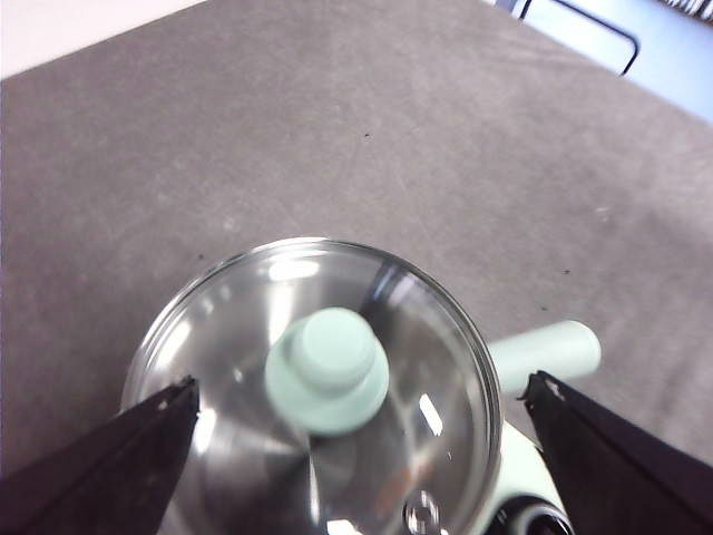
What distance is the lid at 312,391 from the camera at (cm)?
19.3 cm

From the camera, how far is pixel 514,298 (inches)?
17.5 in

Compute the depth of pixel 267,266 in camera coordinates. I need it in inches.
9.6 in

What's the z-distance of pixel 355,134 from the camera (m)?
0.536 m

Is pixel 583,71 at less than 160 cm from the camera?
yes

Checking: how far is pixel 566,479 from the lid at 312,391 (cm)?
10.8 cm

